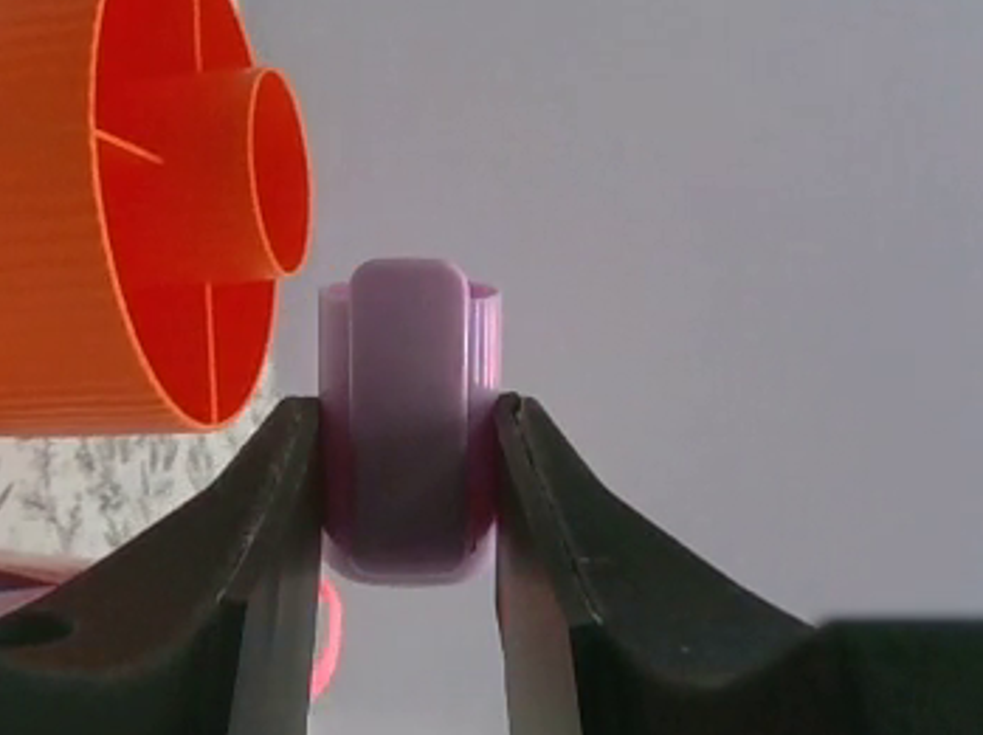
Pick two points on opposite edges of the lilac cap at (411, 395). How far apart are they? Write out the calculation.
Actual size: about 3.9 cm
Edge pixels: (411, 260), (411, 581)
Size in the image = 581 - 260 = 321 px
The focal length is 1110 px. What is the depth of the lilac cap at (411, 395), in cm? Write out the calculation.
Depth = focal length * actual size / size in the image = 1110 * 3.9 / 321 = 13.5 cm
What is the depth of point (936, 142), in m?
0.656
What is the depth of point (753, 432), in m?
0.694
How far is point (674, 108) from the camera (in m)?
0.682
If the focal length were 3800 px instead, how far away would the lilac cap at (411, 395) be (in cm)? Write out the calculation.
Depth = focal length * actual size / size in the image = 3800 * 3.9 / 321 = 46.2 cm
